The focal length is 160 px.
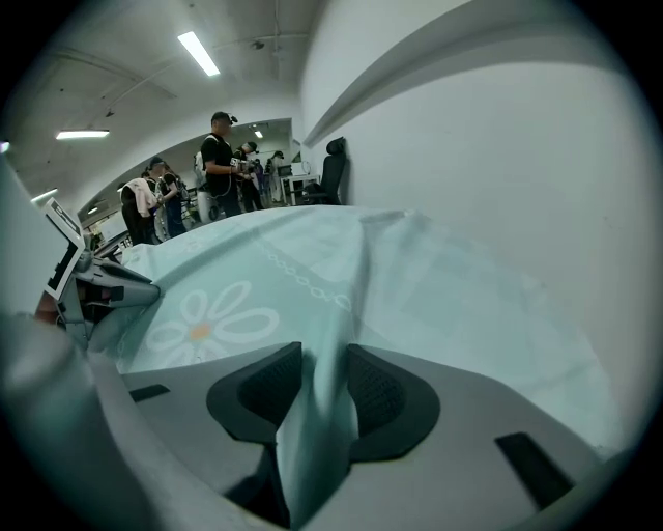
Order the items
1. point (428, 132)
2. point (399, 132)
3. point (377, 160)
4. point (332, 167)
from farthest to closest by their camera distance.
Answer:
point (332, 167) → point (377, 160) → point (399, 132) → point (428, 132)

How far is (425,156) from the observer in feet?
1.917

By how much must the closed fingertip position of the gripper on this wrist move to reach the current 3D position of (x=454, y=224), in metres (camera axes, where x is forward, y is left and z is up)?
(0.444, -0.536, 0.229)

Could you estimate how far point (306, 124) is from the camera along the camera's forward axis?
7.259 ft

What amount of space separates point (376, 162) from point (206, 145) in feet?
5.018

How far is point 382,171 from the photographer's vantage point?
36.74 inches

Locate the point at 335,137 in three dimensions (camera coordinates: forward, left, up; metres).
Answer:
(1.529, -0.067, 1.502)

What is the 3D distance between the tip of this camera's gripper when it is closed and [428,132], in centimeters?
90.3

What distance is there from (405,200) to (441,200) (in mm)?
253

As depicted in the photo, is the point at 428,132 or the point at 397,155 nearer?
the point at 428,132

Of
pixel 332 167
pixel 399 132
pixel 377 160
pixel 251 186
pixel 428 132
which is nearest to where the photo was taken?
pixel 428 132

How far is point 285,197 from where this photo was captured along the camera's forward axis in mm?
4109

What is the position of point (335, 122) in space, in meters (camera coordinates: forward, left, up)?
(1.428, -0.065, 1.641)

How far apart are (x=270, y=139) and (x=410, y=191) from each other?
4.769 meters

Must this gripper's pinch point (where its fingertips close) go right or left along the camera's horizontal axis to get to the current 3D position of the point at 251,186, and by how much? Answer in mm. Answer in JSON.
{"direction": "left", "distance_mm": 1530}

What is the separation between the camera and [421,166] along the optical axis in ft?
2.072

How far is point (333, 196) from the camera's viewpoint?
146.0 centimetres

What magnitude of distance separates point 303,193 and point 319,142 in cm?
133.5

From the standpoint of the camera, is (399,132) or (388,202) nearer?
(399,132)

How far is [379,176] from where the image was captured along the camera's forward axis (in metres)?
0.986

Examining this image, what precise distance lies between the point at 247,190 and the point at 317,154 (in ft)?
4.924

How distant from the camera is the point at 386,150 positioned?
0.827 meters

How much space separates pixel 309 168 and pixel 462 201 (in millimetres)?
2972

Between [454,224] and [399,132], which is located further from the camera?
[399,132]

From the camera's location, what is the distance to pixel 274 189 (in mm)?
4225

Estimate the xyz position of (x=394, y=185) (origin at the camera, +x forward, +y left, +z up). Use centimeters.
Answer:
(86.7, -40.0, 50.0)
